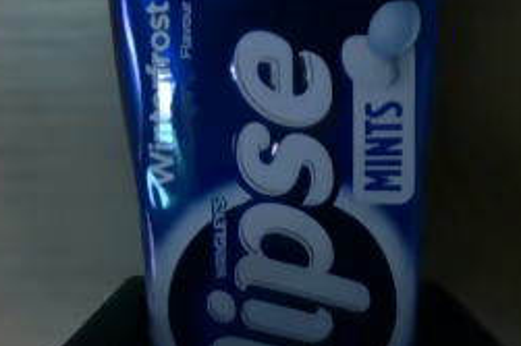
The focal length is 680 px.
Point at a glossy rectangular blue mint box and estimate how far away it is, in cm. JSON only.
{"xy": [272, 44], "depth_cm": 7.1}
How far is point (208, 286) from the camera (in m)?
0.072
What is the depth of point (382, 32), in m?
0.071
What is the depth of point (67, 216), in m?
0.120
